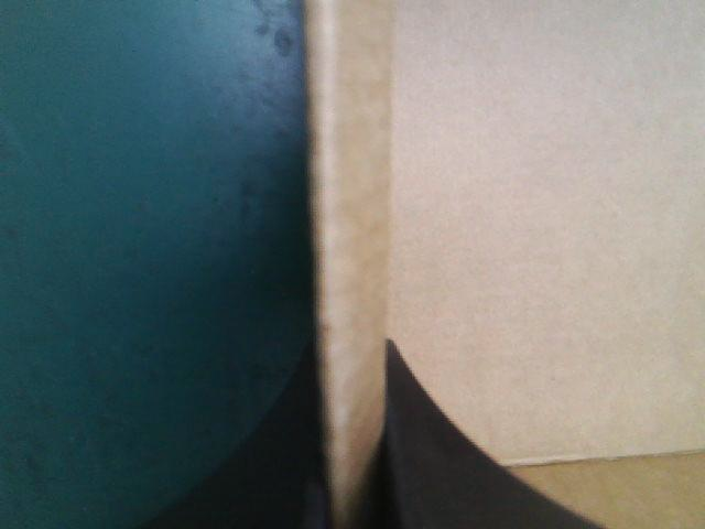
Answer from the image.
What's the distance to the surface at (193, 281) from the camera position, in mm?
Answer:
Maybe 166 mm.
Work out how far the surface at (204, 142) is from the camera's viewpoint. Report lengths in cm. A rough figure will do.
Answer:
Looks like 16 cm.
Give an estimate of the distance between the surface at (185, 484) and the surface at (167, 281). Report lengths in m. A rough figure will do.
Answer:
I'd say 0.07 m.
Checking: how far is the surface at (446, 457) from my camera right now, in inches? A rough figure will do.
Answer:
Depth: 3 in.
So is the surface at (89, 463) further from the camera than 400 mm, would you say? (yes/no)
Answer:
no
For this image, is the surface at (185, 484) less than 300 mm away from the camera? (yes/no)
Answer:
yes
